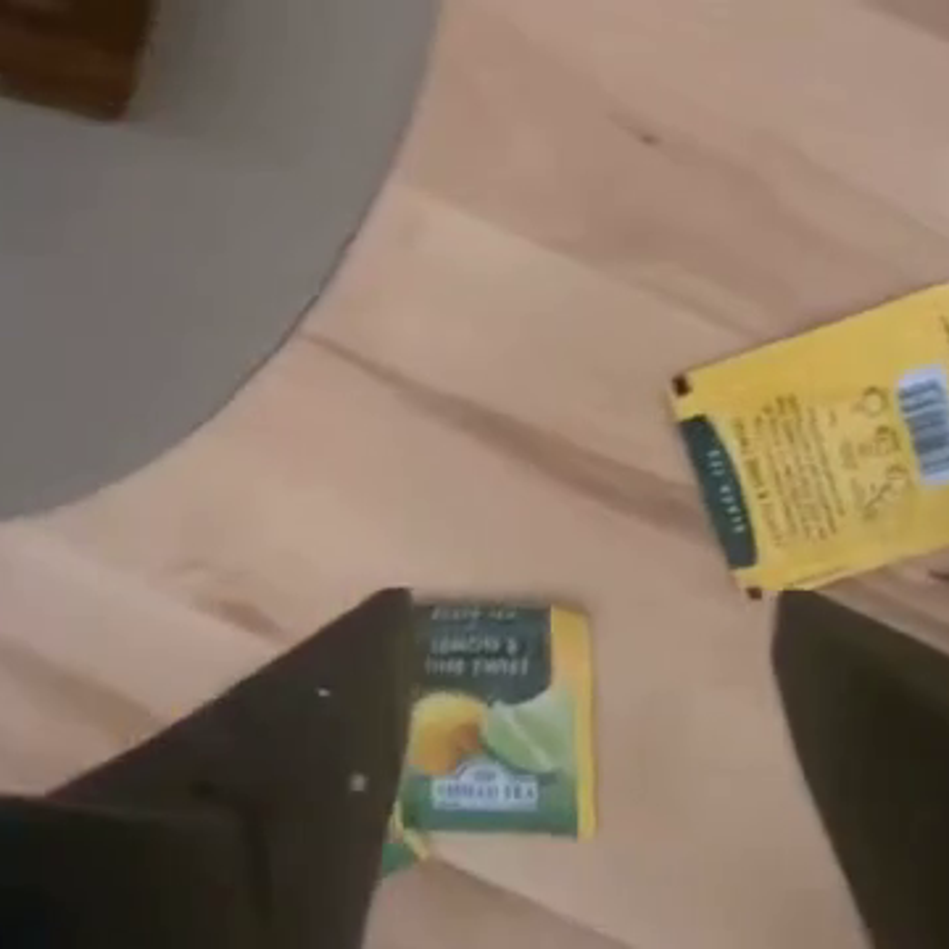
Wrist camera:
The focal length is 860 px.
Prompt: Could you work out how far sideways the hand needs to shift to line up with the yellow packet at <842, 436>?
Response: 2.8in to the right

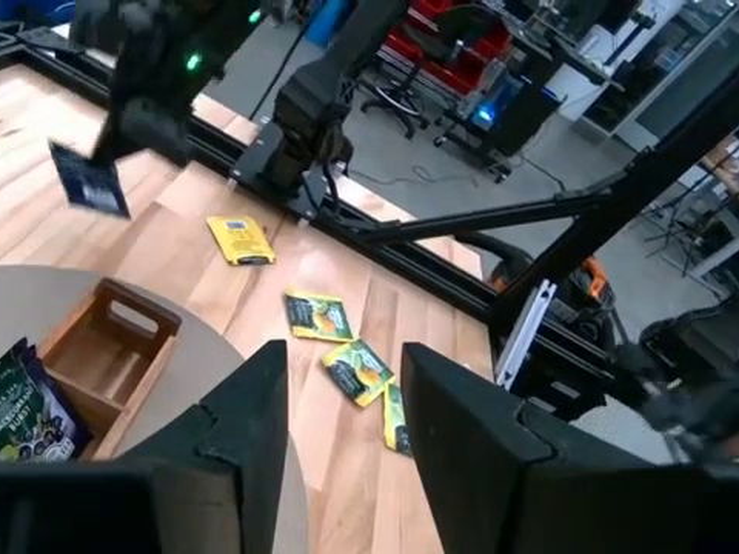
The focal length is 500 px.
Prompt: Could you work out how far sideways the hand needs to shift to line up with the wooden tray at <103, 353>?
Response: 6.7in to the left

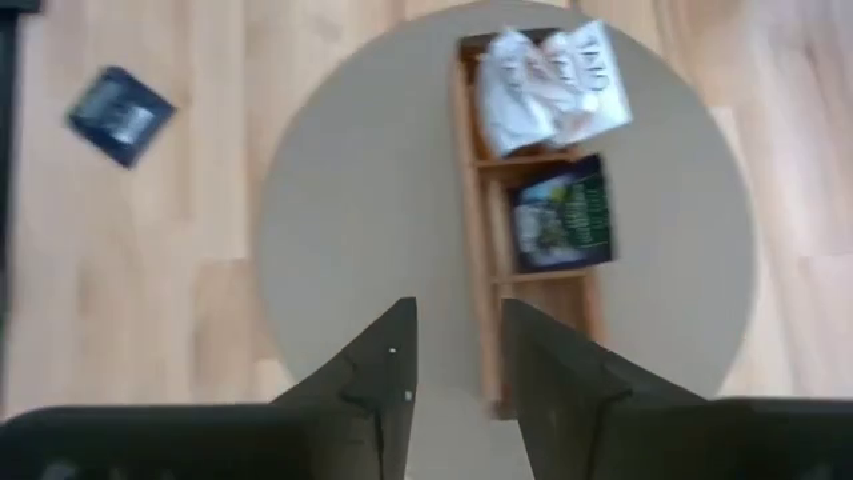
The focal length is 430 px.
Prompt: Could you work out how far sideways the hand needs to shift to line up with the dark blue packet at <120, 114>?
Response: 10.3in to the left

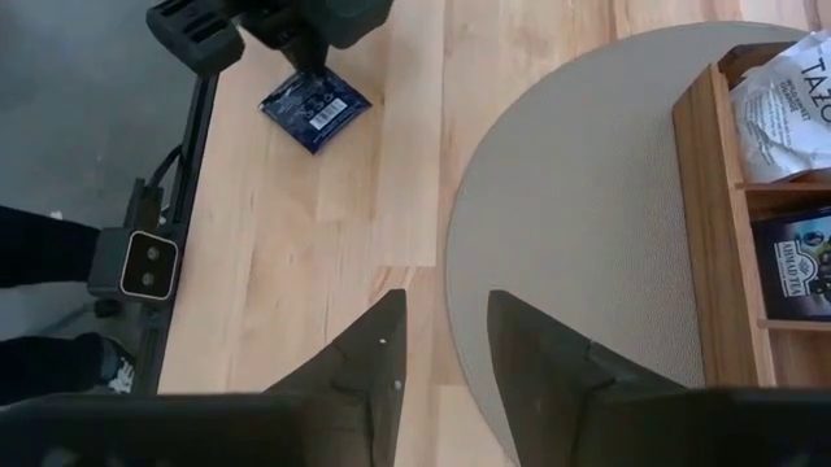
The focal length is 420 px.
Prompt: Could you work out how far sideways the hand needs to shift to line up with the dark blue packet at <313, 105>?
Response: 3.6in to the left

